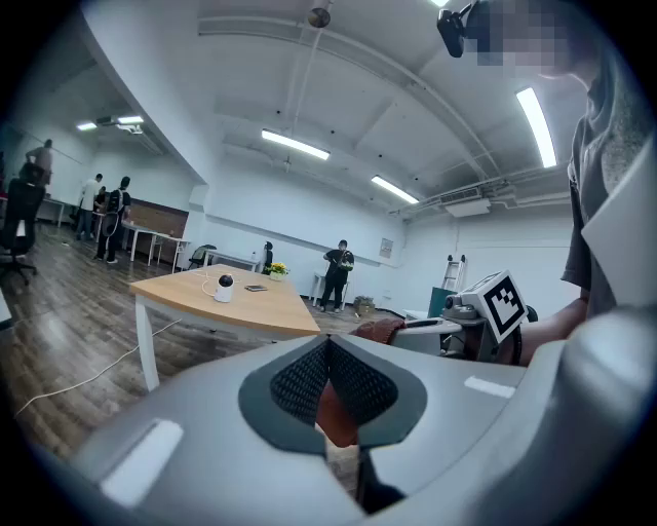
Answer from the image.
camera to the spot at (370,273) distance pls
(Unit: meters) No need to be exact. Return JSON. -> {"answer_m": 4.35}
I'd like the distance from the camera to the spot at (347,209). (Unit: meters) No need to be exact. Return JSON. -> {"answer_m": 4.02}
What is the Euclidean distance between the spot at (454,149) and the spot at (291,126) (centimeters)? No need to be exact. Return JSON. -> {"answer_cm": 295}
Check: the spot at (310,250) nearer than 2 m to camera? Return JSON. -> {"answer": false}
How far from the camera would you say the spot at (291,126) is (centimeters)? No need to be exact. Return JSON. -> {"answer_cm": 227}
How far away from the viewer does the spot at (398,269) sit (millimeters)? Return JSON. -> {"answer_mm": 4568}
